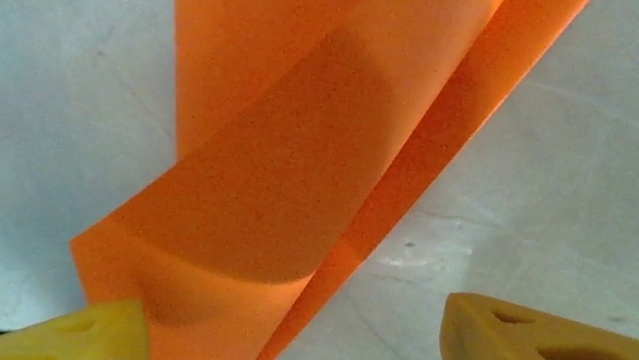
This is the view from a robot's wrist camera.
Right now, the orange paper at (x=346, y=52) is 51 millimeters from the gripper tips.
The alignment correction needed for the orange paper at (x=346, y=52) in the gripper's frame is 8 millimeters to the right and 50 millimeters up.
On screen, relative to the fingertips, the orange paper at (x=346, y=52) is higher.
